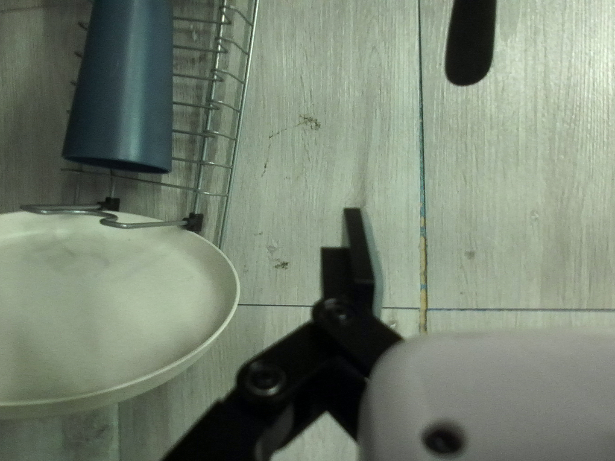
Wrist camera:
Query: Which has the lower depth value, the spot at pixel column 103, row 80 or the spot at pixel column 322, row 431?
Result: The spot at pixel column 103, row 80.
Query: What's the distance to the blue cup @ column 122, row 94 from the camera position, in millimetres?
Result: 368 millimeters.
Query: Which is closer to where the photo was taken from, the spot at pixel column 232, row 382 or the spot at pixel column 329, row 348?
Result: The spot at pixel column 329, row 348.
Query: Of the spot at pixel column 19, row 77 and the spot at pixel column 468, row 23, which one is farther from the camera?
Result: The spot at pixel column 19, row 77.
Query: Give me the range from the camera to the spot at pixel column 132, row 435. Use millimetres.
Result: 481 millimeters.
